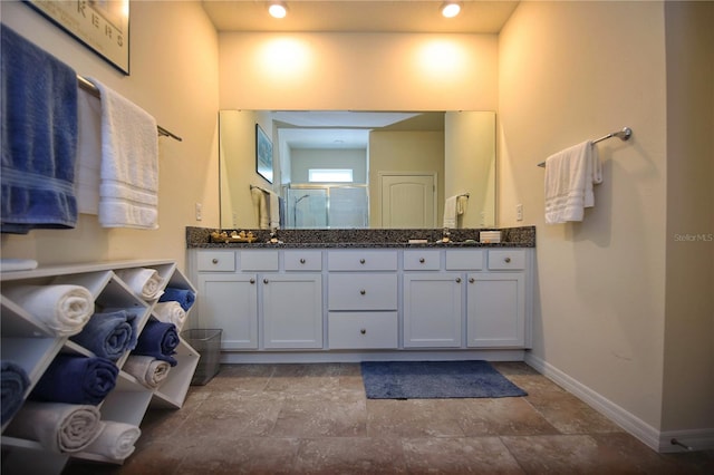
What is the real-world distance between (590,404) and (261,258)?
2.03 meters

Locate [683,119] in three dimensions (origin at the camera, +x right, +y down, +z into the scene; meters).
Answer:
(1.27, -0.46, 1.13)

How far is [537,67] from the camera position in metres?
1.90

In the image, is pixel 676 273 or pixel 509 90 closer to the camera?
pixel 676 273

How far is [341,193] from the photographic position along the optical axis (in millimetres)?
2455

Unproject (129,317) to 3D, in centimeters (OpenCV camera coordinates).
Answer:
(-85, 30, 109)

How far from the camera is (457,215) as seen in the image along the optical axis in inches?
95.7

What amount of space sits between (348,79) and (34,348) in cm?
239

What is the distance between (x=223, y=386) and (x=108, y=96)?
1547mm

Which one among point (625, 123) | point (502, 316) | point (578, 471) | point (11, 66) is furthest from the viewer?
point (502, 316)

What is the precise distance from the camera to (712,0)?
1143mm

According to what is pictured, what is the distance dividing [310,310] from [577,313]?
1.57m

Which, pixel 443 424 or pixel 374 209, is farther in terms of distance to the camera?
pixel 374 209

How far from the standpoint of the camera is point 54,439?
31.9 inches

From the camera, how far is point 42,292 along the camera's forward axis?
0.84 metres

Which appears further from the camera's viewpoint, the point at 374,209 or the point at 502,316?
the point at 374,209

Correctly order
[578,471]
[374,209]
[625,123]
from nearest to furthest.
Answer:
1. [578,471]
2. [625,123]
3. [374,209]

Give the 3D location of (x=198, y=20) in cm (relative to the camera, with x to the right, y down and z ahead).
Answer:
(-111, -151, 204)

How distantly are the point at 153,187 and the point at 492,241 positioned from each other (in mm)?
2189

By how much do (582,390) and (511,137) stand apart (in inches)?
67.7

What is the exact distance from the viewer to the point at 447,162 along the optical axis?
246cm

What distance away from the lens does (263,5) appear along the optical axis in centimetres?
209

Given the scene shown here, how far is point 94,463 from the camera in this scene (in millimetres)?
1097
